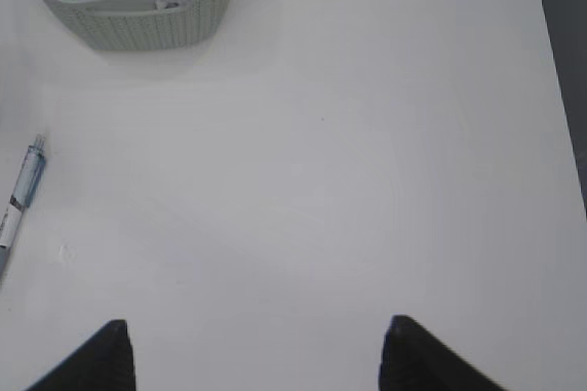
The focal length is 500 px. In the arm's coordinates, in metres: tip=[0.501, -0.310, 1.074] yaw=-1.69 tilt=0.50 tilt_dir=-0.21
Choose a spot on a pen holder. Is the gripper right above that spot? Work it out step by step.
Pen holder: pixel (109, 25)
Going straight down, the gripper lands at: (231, 283)
Gap right in the image: about -0.093 m
Gap up in the image: about 0.194 m
Image right, in the arm's axes = (cos(yaw), sin(yaw)) = (cos(-1.69), sin(-1.69)) = (-0.119, -0.993)
Image up, in the arm's axes = (-sin(yaw), cos(yaw)) = (0.993, -0.119)
Move = gap right * image right + gap up * image up = -0.093 * (-0.119, -0.993) + 0.194 * (0.993, -0.119) = (0.204, 0.069) m
Goal = tip + move = (0.501, -0.310) + (0.204, 0.069) = (0.705, -0.241) m
Distance to move = sqrt(0.204^2 + 0.069^2) = 0.215 m
Lined up (within 0.02 m)? 0.215 >= 0.02, so no
